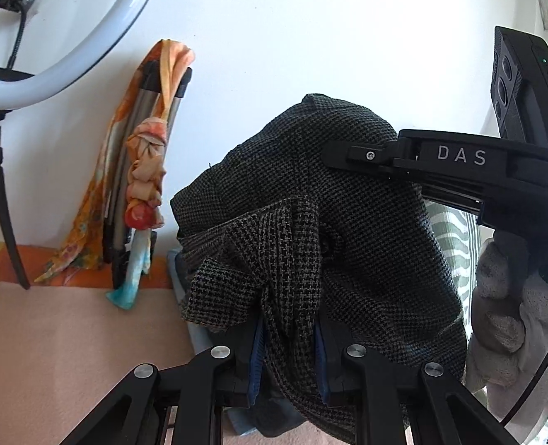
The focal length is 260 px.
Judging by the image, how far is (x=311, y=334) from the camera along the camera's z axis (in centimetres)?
9.5

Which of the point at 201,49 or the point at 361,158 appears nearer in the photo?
the point at 361,158

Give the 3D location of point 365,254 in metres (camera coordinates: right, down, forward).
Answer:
(0.048, 0.017, 0.128)

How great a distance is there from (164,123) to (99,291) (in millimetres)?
236

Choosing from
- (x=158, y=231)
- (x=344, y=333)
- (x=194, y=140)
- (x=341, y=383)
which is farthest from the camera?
(x=158, y=231)

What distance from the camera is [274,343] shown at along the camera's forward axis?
0.100 meters

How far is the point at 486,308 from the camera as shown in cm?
8.8

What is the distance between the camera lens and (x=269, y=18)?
28.7 cm

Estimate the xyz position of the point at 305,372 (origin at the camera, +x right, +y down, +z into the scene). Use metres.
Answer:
(0.013, 0.064, 0.095)

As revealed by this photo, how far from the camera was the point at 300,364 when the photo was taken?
0.314 feet

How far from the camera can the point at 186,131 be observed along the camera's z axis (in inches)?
13.19

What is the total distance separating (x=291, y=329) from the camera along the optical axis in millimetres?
99

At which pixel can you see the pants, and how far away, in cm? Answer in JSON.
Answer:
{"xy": [356, 231], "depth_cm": 13.0}

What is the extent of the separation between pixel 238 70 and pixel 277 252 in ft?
1.046

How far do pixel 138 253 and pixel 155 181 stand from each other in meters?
0.093

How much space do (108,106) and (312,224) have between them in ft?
1.045

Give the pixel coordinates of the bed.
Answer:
(66, 355)

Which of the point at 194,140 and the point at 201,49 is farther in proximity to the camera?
the point at 194,140

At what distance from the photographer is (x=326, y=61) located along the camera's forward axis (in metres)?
0.366
